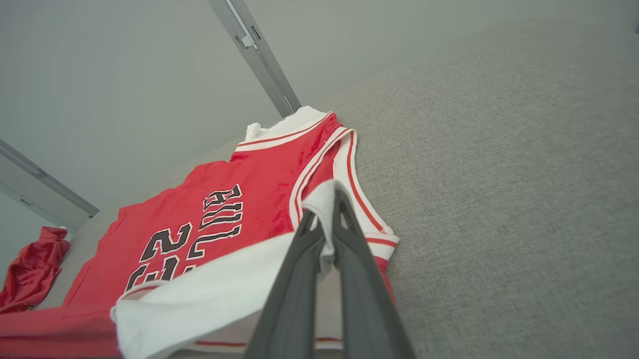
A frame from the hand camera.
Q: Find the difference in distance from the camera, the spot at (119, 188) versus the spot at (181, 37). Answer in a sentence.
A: The spot at (119, 188) is 34.5 cm farther back.
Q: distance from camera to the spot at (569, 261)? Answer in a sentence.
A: The camera is 12.6 cm from the spot at (569, 261).
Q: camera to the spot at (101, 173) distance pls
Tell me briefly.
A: Around 92.5 cm.
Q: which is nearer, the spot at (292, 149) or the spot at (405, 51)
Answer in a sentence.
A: That would be the spot at (292, 149).
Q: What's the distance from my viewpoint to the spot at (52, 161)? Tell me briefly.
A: Depth: 88.6 cm.
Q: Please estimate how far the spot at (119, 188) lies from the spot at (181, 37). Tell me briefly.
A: Approximately 69.9 cm.
